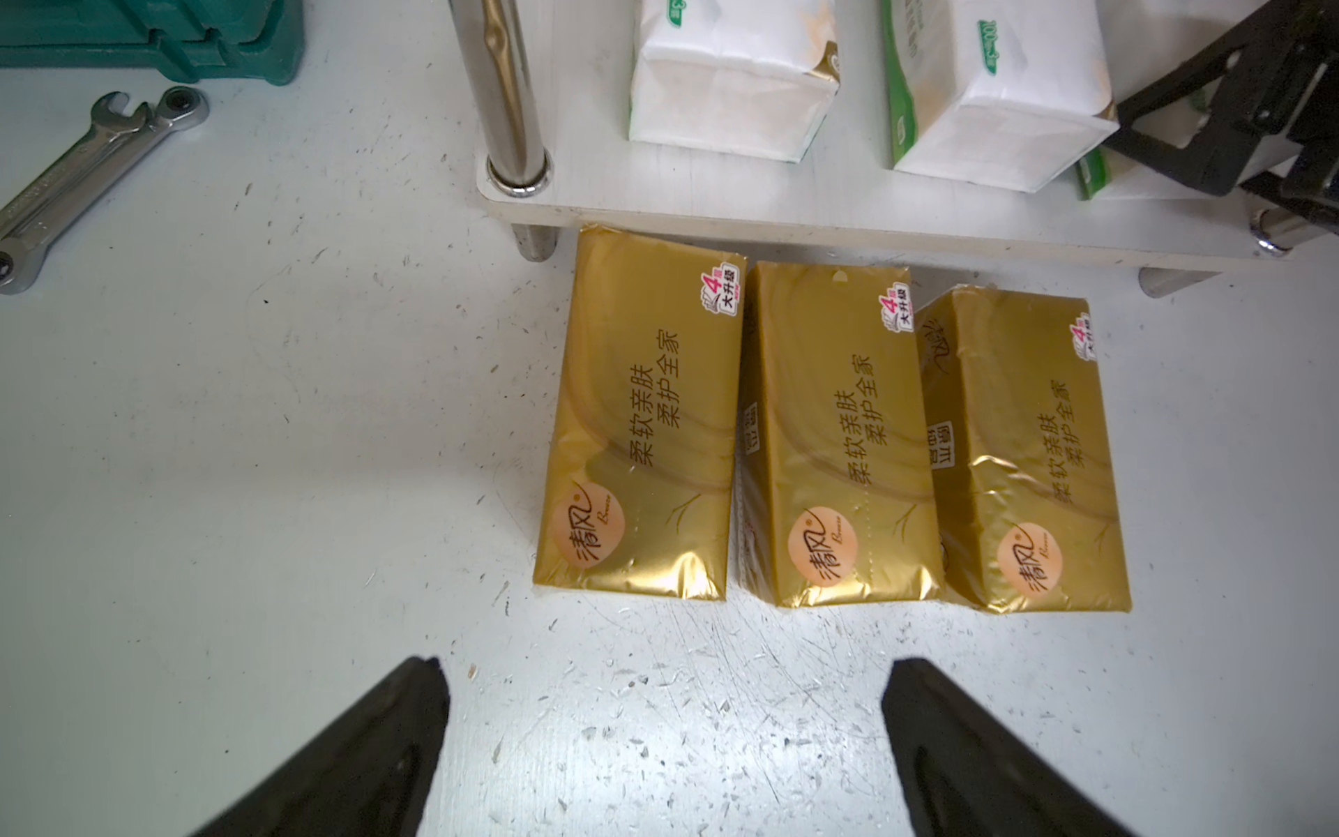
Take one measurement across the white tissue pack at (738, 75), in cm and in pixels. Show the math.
Actual size ~ 8.7 cm
Opposite edges: (635, 69), (839, 82)
Size in the image = sqrt((839 - 635)**2 + (82 - 69)**2) = 204 px
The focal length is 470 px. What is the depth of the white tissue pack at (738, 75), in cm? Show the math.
Depth = focal length * actual size / size in the image = 470 * 8.7 / 204 = 20.0 cm
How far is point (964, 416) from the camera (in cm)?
23.8
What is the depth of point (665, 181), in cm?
23.6
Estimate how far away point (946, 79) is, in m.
0.216
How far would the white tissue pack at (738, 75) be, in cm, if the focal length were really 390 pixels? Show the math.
Depth = focal length * actual size / size in the image = 390 * 8.7 / 204 = 16.6 cm
